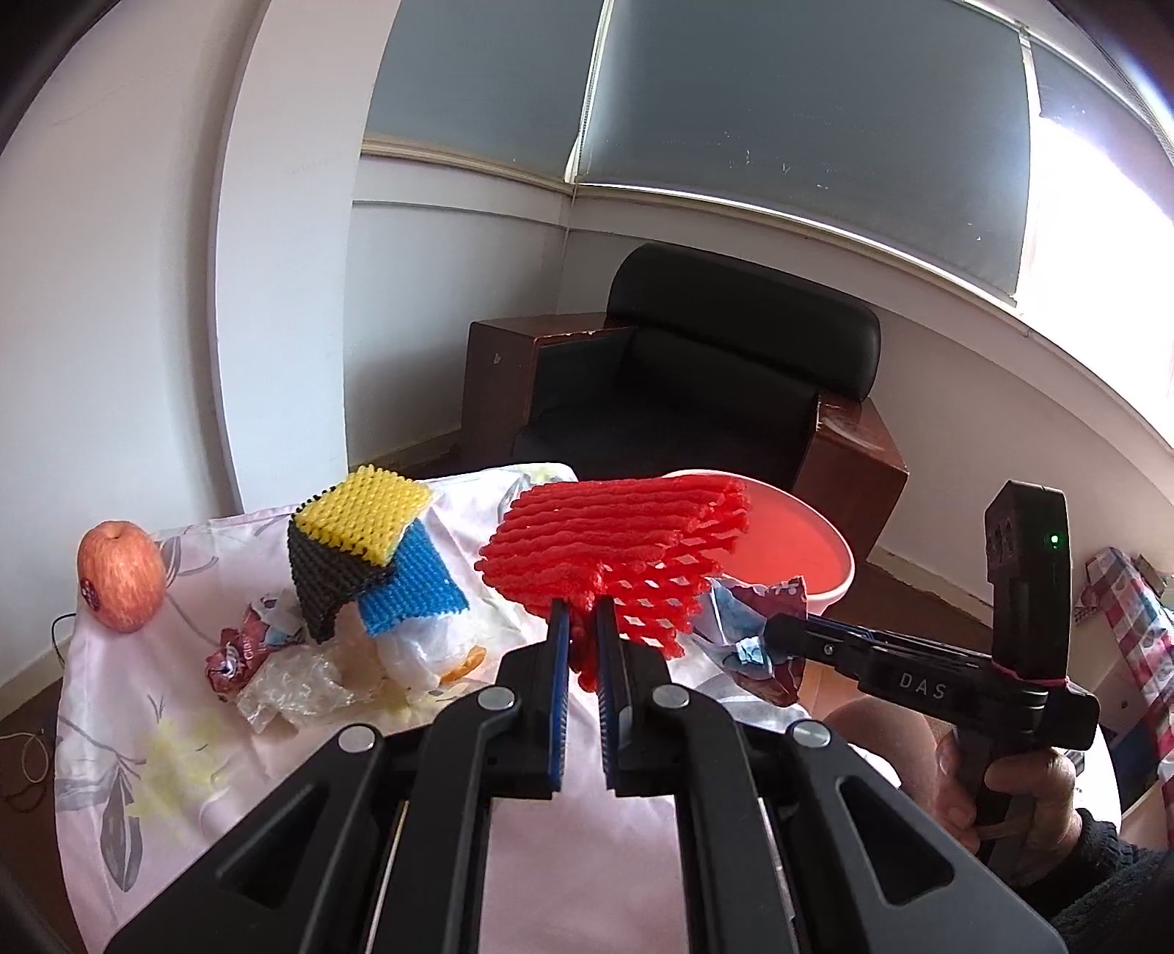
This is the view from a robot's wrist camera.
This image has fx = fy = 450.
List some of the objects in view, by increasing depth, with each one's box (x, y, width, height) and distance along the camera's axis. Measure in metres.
- crumpled red wrapper: [205, 607, 68, 92], 0.193 m
- clear plastic bag: [236, 635, 148, 97], 0.198 m
- clear plastic bag: [373, 611, 105, 93], 0.221 m
- red plastic basin: [721, 474, 134, 141], 0.495 m
- black leather armchair: [461, 244, 447, 315], 1.161 m

